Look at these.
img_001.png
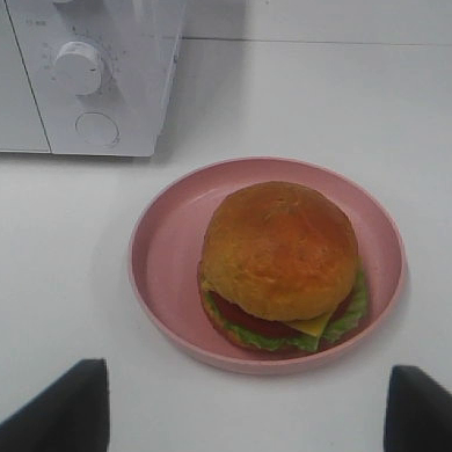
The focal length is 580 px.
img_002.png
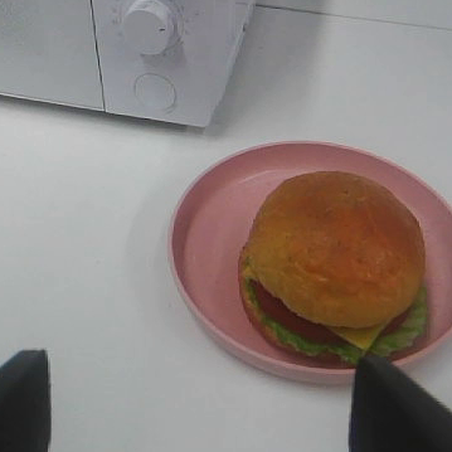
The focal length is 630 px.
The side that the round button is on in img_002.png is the left.
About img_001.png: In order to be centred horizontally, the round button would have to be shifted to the right.
